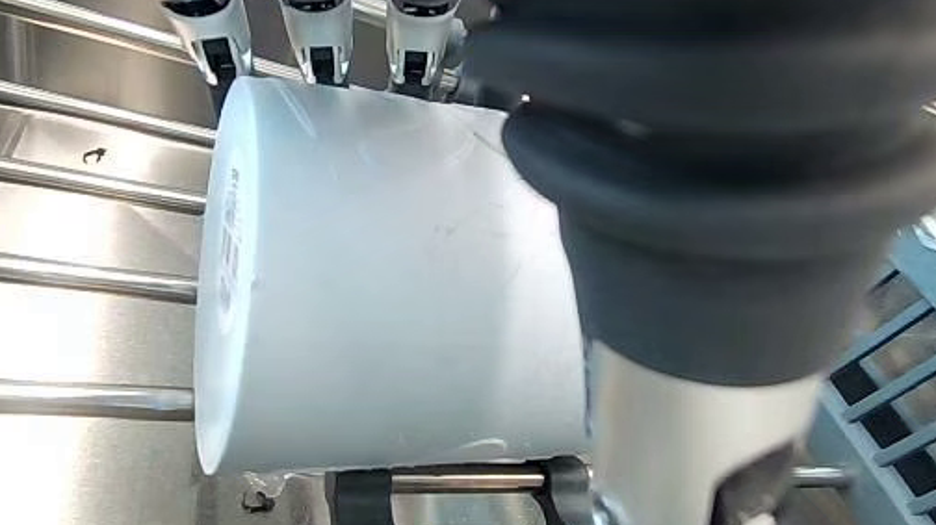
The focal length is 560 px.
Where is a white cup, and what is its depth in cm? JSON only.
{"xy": [387, 321], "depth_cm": 11.0}
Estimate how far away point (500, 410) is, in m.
0.123
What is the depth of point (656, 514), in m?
0.069
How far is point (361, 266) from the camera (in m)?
0.109
